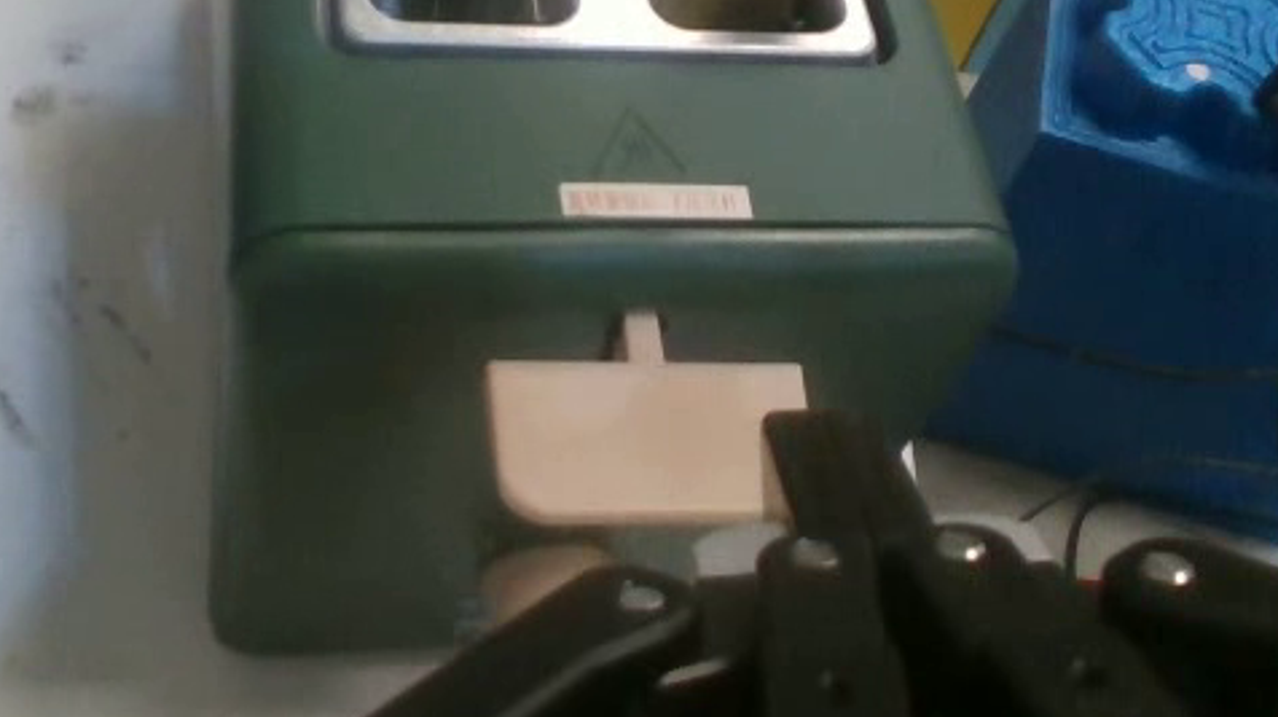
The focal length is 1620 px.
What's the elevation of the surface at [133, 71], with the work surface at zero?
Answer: ~0.000 metres.
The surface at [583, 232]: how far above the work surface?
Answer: ~0.154 metres.
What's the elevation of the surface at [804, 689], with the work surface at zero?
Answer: ~0.242 metres.
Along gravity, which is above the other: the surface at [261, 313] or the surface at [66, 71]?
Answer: The surface at [261, 313].
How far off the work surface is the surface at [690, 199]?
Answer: ~0.156 metres.
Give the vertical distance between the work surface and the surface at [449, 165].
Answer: ~0.155 metres.
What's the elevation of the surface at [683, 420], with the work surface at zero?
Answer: ~0.142 metres.
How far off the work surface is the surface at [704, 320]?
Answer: ~0.140 metres.
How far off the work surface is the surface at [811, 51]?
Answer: ~0.157 metres.
